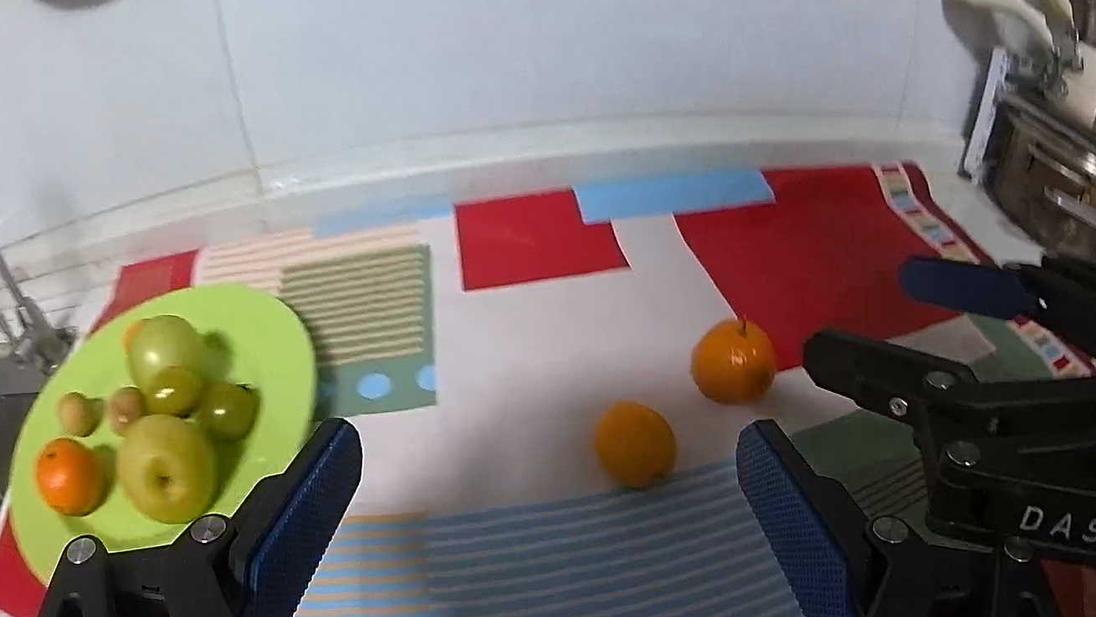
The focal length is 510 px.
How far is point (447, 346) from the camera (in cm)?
27.0
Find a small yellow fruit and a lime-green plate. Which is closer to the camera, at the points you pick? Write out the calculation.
Small yellow fruit: at (635, 441), depth ≈ 19.2 cm
Lime-green plate: at (261, 340), depth ≈ 25.5 cm
Comparison: 19.2 < 25.5
Answer: small yellow fruit
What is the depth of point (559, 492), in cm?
20.0
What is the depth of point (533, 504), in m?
0.20
